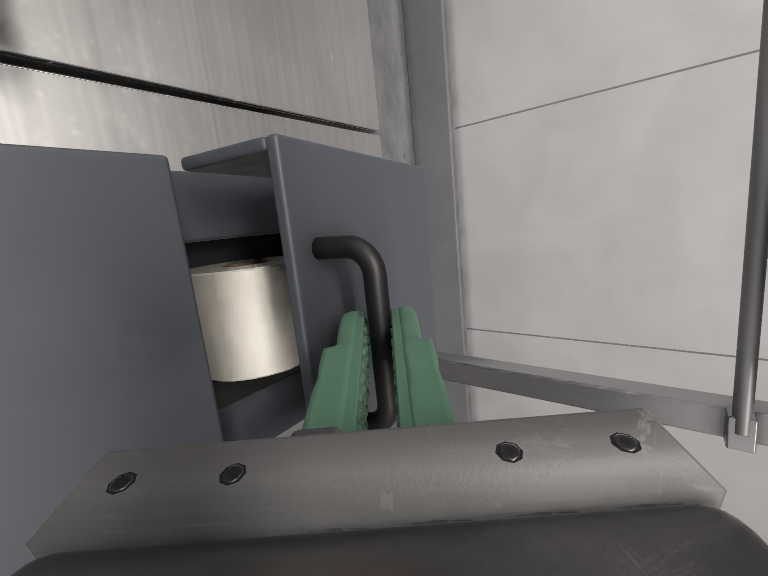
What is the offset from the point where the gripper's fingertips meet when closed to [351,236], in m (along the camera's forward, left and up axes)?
(-0.016, 0.011, 0.039)

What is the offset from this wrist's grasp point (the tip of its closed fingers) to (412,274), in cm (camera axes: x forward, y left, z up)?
(8.7, -2.1, 2.8)

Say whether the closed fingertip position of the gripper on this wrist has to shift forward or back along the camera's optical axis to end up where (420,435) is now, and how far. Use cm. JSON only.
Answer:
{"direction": "back", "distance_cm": 9.1}

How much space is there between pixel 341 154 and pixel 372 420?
0.12 m

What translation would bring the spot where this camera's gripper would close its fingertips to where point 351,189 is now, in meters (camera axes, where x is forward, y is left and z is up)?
(0.018, 0.014, 0.067)

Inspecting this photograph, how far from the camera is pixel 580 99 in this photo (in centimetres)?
164.6

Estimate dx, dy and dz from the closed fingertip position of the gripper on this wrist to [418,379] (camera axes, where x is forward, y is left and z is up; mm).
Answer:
(-54, -12, -9)

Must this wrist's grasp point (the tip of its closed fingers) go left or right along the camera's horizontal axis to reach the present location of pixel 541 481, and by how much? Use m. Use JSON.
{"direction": "right", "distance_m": 0.028}

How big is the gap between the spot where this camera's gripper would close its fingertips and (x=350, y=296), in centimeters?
2.6

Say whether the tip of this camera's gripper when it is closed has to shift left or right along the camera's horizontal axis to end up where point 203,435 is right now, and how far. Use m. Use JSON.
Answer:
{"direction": "left", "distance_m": 0.081}

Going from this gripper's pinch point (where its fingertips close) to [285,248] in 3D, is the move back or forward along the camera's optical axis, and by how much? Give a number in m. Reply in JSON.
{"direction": "back", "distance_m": 0.019}

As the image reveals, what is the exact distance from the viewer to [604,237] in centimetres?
169.9

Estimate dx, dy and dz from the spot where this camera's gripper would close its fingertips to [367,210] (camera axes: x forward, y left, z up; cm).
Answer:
(3.3, 0.7, 6.0)

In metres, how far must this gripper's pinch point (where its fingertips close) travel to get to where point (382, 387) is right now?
0.03

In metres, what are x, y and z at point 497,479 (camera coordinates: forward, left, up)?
(0.061, -0.019, -0.032)

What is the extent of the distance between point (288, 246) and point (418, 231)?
0.14 m

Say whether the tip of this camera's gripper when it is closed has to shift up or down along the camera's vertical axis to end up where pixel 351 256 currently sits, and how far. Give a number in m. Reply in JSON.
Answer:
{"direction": "up", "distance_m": 0.031}

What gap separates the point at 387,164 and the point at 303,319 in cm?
11.5

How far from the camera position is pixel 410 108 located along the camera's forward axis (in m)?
2.11

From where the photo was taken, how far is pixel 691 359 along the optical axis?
159.7 cm
